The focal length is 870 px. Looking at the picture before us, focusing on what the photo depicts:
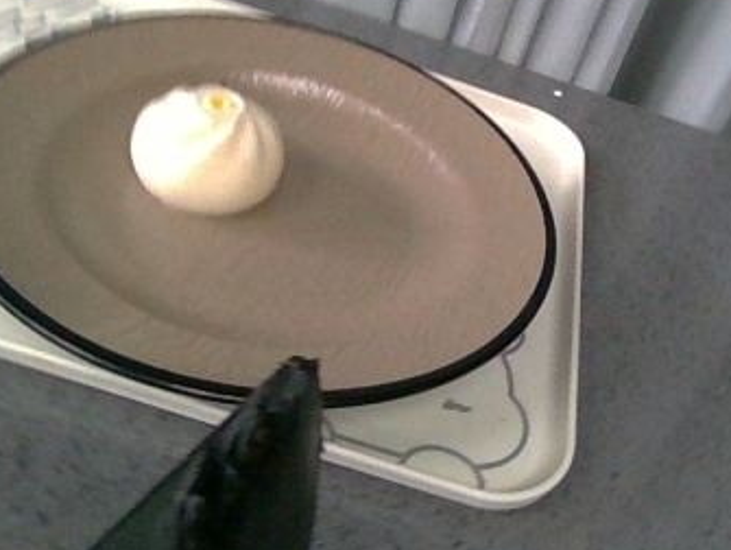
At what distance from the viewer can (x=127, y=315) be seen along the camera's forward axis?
0.946ft

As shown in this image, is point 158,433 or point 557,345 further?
point 557,345

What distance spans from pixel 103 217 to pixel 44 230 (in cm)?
2.7

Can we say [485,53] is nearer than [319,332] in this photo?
No

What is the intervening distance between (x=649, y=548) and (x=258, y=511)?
10.71 inches

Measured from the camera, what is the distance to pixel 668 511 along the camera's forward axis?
33.0 centimetres

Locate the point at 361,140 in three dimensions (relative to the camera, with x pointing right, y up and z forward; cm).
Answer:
(-0.2, 6.4, 41.4)

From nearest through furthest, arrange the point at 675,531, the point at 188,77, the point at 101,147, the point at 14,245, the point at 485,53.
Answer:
the point at 14,245 < the point at 675,531 < the point at 101,147 < the point at 188,77 < the point at 485,53

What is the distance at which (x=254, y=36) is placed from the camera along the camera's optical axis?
1.397ft

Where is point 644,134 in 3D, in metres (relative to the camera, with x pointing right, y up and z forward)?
(0.189, 0.095, 0.566)

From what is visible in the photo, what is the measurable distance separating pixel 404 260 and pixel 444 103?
99 millimetres

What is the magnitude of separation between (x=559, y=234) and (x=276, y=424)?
37.0 cm

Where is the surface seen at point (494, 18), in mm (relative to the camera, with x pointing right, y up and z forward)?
(81, 162, 532)

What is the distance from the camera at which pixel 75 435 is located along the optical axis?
0.966ft

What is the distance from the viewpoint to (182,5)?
0.52 m

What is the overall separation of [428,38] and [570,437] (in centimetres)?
31.5

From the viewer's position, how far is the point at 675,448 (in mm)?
356

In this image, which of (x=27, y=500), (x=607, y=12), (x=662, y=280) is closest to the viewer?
(x=27, y=500)

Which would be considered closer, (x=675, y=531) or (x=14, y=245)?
(x=14, y=245)

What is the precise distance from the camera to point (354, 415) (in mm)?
323

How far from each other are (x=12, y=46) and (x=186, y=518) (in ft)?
1.40

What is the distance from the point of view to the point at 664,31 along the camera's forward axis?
0.54m

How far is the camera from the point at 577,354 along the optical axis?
0.37 m
